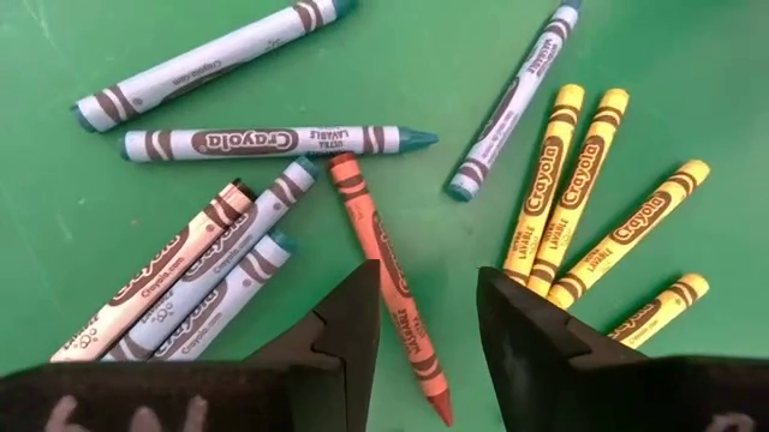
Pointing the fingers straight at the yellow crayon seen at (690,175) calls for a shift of 10.3 cm to the right and 1.9 cm up.
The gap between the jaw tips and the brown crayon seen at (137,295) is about 7.8 cm.
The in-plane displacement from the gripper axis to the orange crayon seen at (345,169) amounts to 2.3 cm to the left and 2.8 cm up.
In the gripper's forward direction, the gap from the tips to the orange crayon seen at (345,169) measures 2.0 cm.
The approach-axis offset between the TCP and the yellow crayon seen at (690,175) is 4.6 cm.
